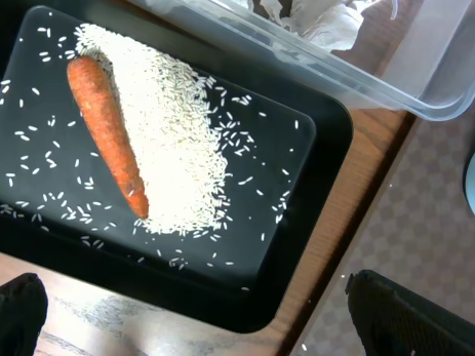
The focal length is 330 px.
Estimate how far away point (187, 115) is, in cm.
26.8
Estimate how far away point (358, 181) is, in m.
0.288
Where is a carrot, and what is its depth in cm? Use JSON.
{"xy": [87, 78], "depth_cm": 23.5}
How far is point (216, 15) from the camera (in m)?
0.195
